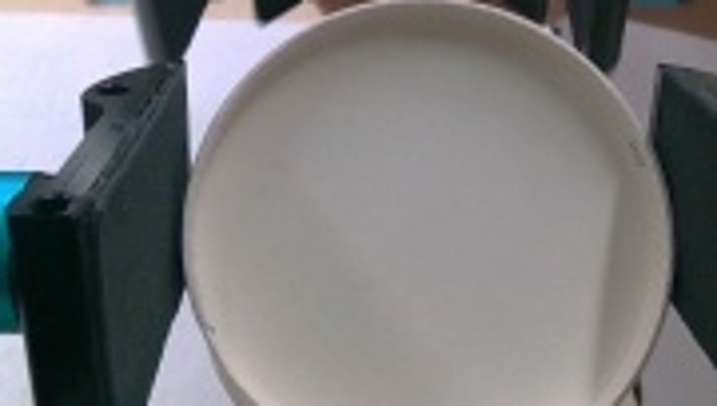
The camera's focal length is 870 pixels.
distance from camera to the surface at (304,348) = 8.3 centimeters
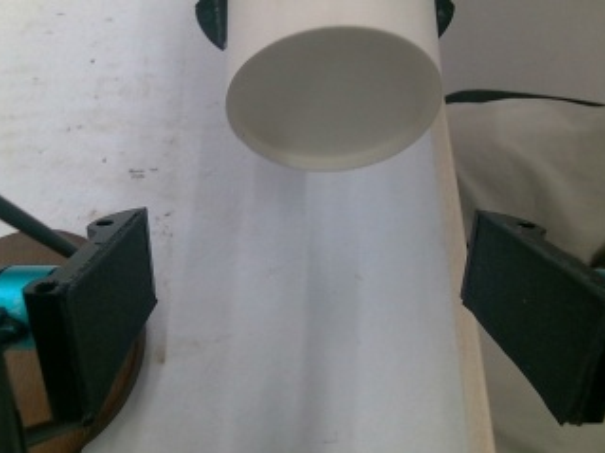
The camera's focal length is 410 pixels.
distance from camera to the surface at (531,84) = 99.0 centimeters
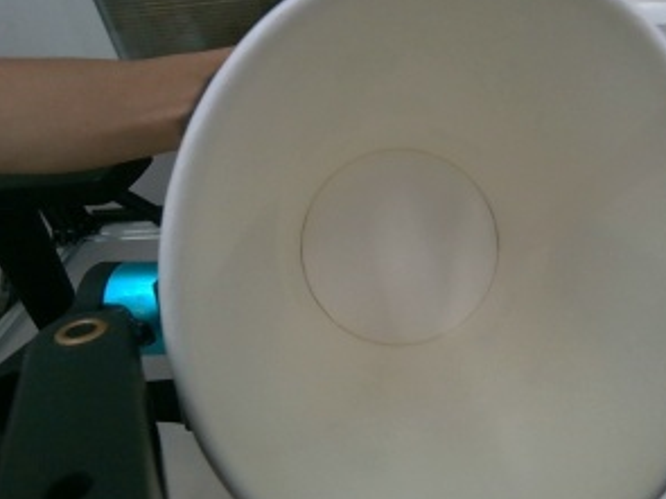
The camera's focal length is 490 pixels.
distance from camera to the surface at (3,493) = 4.4 centimeters
